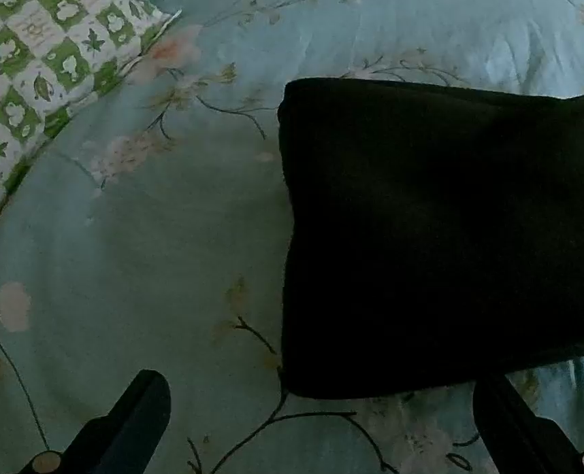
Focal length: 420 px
* **camera-to-point at (x=177, y=301) distance:** 22.1 cm.
* **3D dist the point at (x=227, y=101) to the point at (x=272, y=110):** 4.2 cm.
* **the point at (x=227, y=101) distance to camera:** 32.1 cm.
* **distance camera to the point at (x=508, y=405):** 8.6 cm.
* **line length the point at (x=199, y=273) to the point at (x=508, y=405):** 17.8 cm.
